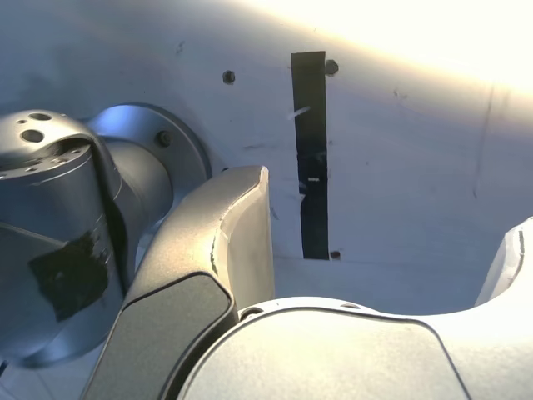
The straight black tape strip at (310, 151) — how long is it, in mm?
150 mm
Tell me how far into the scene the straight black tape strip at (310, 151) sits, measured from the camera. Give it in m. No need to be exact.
0.22 m
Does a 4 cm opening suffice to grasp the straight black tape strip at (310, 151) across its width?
yes
